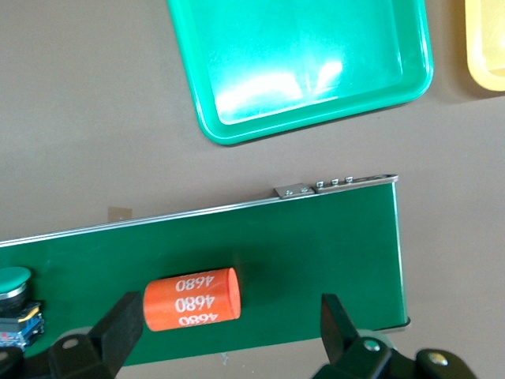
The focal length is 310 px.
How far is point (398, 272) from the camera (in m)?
0.305
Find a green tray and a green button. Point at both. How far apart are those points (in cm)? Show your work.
Green tray: at (278, 66), depth ≈ 33.8 cm
Green button: at (13, 276), depth ≈ 28.9 cm
Offset in the image plane ≈ 33.8 cm
Depth offset = 33.8 - 28.9 = 4.9 cm
Distance = √(offset in the image plane² + depth offset²) = √(33.8² + 4.9²) = 34.2 cm
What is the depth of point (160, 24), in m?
0.332
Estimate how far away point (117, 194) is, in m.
0.363
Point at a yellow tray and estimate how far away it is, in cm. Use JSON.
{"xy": [484, 13], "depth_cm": 32.5}
